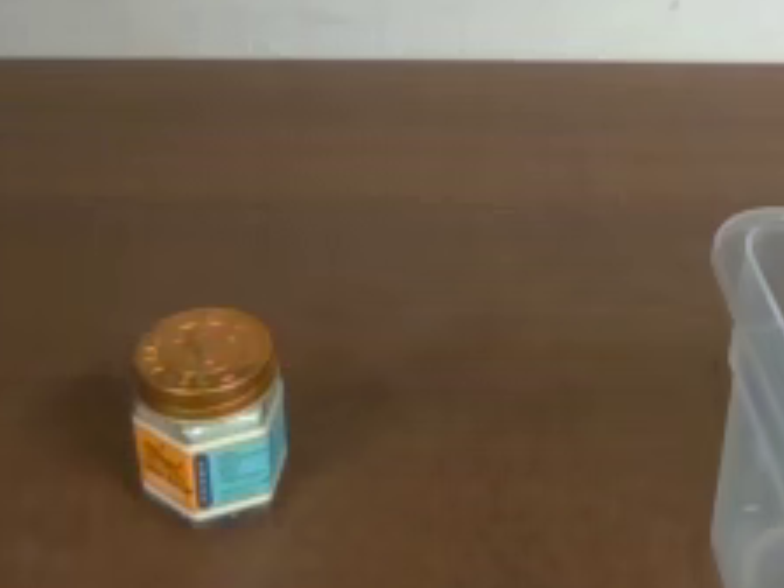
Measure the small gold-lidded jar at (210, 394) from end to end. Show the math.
True size ~ 6.1 cm
Endpoints: (210, 309), (210, 519)
Size in the image = 519 - 309 = 210 px
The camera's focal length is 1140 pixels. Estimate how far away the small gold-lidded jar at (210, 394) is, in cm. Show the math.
Depth = focal length * true size / size in the image = 1140 * 6.1 / 210 = 33.1 cm
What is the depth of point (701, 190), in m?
0.52
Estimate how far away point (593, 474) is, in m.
0.36
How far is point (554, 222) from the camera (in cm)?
48.9
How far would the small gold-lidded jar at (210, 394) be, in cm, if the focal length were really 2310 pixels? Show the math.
Depth = focal length * true size / size in the image = 2310 * 6.1 / 210 = 67.1 cm
